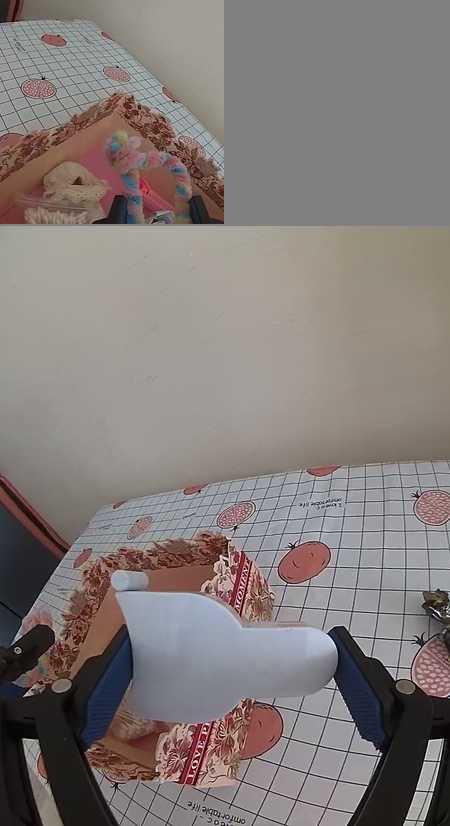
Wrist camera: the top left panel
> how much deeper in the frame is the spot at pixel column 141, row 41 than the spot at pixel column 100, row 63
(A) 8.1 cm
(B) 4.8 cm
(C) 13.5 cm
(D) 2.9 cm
C
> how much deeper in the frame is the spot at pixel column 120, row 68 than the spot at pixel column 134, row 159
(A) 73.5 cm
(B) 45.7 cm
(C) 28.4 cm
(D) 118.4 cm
B
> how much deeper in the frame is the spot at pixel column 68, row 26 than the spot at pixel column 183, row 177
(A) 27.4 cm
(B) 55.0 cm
B
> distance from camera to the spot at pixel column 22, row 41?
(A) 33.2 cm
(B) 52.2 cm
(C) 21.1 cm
B
